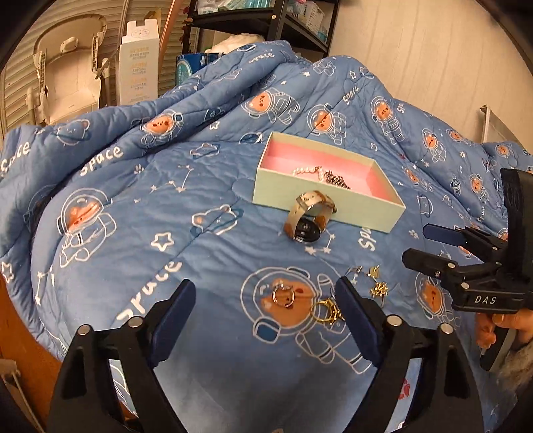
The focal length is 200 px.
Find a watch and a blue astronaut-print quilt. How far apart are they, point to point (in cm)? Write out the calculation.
Watch: at (304, 229), depth ≈ 23.0 cm
Blue astronaut-print quilt: at (150, 185), depth ≈ 23.0 cm
Difference across the image ≈ 19.9 cm
Depth difference = 23.0 − 23.0 = 0.0 cm
Straight-line distance = √(difference across the image² + depth difference²) = √(19.9² + 0.0²) = 19.9 cm
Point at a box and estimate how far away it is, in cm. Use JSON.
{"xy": [372, 205], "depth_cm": 22.8}
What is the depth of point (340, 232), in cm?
24.2
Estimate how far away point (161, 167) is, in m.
0.26
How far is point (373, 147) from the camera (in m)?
0.45
